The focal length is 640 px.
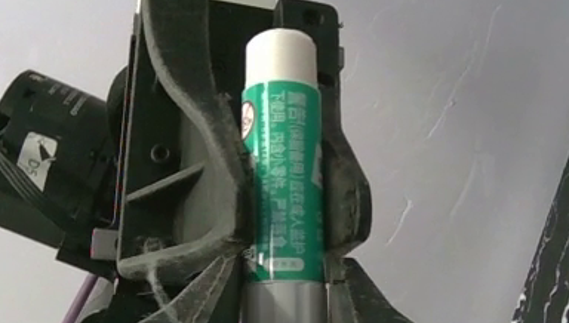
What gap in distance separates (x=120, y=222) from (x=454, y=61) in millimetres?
574

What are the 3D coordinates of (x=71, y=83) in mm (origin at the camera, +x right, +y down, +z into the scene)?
(-223, -81, 691)

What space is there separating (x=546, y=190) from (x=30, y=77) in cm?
58.8

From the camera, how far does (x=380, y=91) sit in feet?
2.311

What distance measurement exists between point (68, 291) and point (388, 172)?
380mm

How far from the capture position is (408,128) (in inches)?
27.98

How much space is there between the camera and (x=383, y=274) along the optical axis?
729 millimetres

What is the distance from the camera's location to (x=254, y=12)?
23.9cm

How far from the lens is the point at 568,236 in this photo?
63.1cm

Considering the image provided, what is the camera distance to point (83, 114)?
0.934 feet

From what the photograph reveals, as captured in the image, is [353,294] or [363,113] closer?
[353,294]

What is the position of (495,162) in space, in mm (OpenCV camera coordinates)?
(241, 1, 721)

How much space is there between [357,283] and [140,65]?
0.126 meters

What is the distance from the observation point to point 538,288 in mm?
657

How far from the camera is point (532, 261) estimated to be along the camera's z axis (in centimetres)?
70.0

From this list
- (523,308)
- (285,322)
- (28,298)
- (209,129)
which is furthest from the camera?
(28,298)

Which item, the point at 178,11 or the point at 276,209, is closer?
the point at 276,209

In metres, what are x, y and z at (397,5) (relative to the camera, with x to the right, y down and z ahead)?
(0.123, -0.167, 0.695)

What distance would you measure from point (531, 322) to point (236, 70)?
54.2 centimetres

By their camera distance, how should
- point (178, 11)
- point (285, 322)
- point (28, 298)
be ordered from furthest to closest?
1. point (28, 298)
2. point (178, 11)
3. point (285, 322)

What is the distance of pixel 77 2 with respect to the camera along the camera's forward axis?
0.680m

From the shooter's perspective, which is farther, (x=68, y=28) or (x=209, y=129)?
(x=68, y=28)
